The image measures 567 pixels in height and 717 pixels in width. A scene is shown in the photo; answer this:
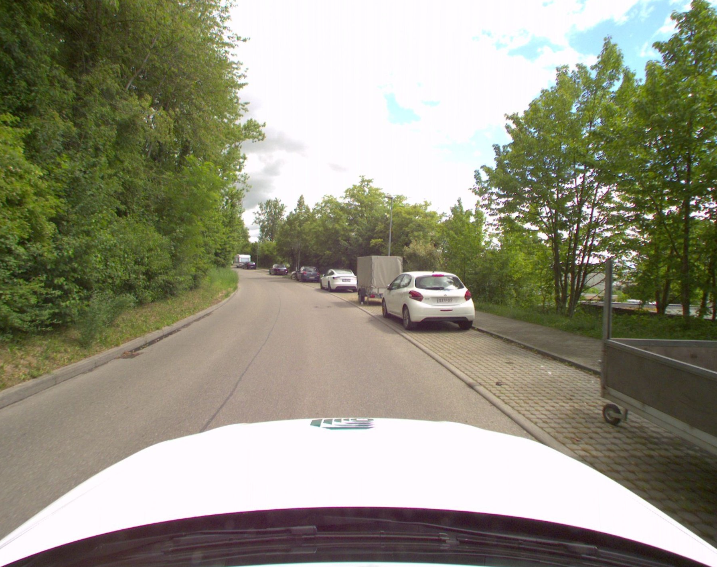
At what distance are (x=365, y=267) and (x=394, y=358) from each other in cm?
1023

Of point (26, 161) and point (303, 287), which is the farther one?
point (303, 287)

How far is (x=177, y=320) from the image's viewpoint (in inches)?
424

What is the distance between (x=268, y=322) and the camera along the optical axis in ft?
37.8

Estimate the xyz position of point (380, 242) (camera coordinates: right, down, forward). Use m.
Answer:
(1.51, -2.87, 27.78)

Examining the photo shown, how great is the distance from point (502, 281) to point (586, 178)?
6.11 meters

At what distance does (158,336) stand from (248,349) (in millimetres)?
2867

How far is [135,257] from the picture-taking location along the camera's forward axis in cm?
940

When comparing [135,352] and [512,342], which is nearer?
[135,352]

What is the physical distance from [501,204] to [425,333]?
532 cm

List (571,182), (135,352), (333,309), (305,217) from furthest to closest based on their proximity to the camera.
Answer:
(305,217) > (333,309) > (571,182) > (135,352)

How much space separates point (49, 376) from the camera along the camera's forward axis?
5.26m

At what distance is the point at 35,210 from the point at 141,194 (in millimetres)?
7272

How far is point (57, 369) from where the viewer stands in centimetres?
554

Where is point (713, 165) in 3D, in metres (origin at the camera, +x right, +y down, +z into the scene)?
(6.26, -2.07, 7.19)

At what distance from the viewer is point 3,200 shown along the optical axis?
5.04 metres

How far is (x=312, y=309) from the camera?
15.1 meters

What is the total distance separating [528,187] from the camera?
11870mm

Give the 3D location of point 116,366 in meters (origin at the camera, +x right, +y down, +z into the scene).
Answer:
(-4.05, 1.37, 6.34)

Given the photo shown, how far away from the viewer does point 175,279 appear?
1329 centimetres

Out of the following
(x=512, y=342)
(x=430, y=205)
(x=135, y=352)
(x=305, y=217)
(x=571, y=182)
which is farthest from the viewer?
(x=305, y=217)

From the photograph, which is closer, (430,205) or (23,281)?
(23,281)

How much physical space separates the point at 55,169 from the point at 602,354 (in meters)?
8.08
